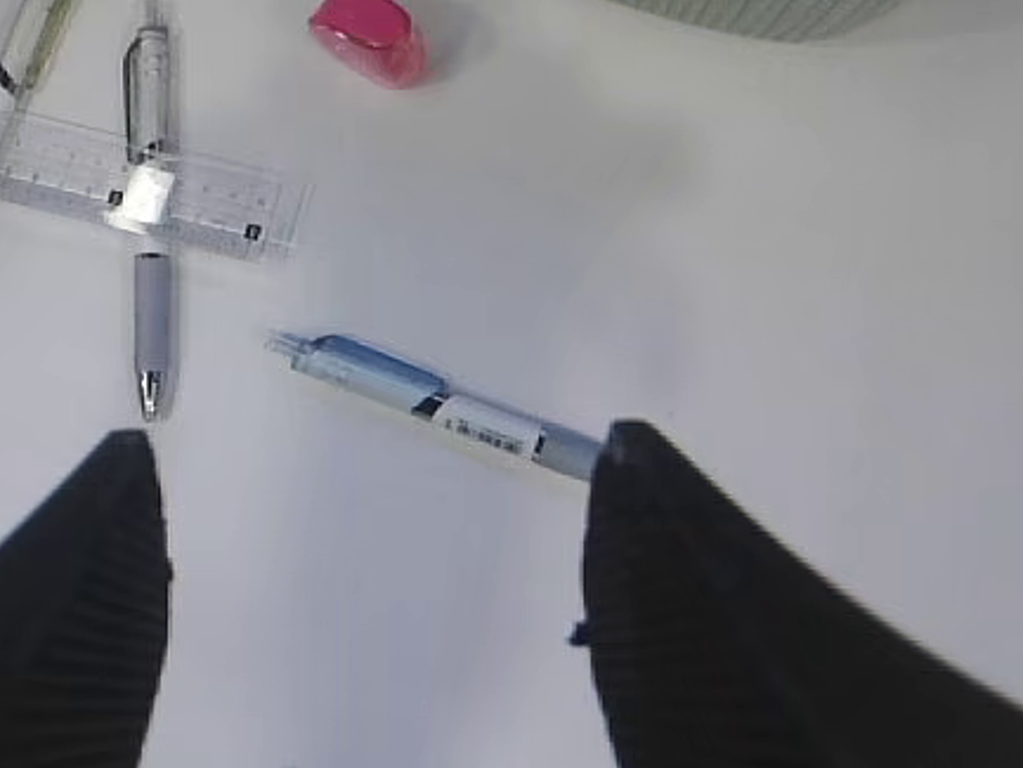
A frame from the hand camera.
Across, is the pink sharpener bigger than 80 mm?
No.
